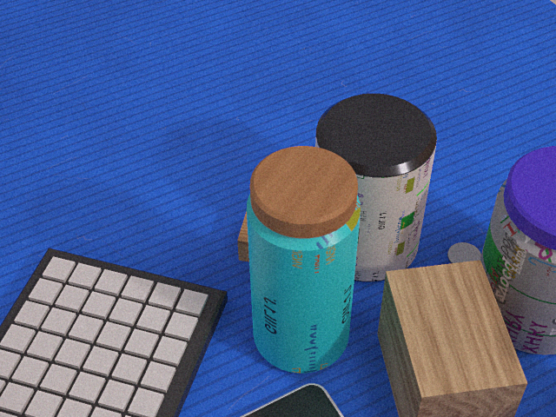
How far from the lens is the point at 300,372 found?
53.0 centimetres

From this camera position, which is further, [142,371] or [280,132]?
[280,132]

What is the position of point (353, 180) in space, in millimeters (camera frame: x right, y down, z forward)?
(39, -15, 447)

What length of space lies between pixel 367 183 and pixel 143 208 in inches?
7.67

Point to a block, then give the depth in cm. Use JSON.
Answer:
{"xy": [447, 344], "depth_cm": 47.3}

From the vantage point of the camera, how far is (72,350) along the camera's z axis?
53.0 cm

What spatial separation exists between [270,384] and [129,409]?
88 mm

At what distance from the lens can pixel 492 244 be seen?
0.512 meters

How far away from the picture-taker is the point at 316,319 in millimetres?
489

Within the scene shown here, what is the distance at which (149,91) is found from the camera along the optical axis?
2.361ft

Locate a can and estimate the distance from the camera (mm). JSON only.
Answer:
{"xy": [384, 175], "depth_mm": 504}

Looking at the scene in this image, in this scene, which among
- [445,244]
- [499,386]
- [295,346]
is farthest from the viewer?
[445,244]

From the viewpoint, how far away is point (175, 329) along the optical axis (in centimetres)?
54.0

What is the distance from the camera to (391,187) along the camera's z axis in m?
0.511

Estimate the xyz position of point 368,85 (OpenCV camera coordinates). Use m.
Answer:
(0.076, -0.103, 0.722)

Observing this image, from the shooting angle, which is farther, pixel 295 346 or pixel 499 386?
pixel 295 346

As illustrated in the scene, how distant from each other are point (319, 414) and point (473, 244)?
17.7 cm

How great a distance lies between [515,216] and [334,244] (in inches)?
4.36

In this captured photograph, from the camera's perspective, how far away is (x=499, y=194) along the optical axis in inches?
19.96
